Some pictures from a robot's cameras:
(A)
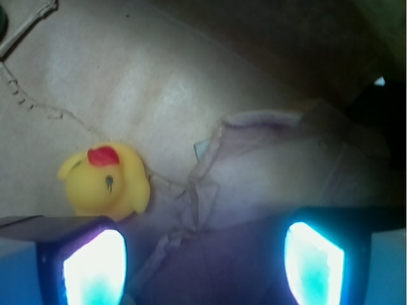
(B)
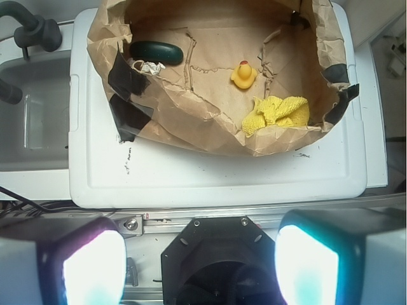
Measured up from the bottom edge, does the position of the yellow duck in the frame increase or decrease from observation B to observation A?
decrease
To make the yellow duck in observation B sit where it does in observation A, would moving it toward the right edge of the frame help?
no
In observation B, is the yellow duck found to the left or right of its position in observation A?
right
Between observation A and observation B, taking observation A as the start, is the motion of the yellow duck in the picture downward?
no
